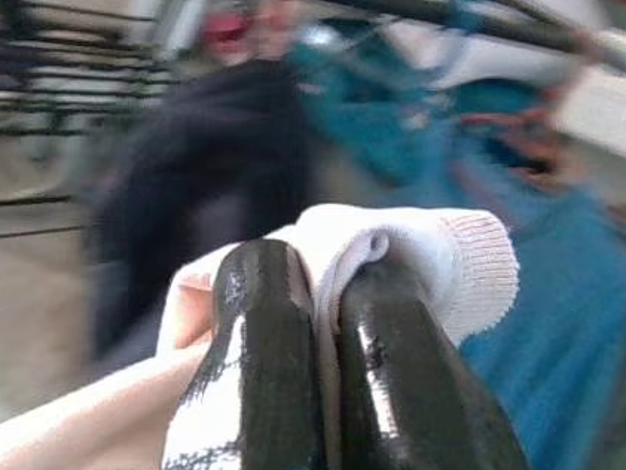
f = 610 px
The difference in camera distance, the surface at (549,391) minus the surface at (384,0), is one hundred forty-one millimetres.
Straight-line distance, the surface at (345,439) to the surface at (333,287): twenty-one millimetres.
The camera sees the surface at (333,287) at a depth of eighty millimetres.
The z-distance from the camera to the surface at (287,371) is sixty-four millimetres.
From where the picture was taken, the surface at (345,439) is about sixty-seven millimetres away.
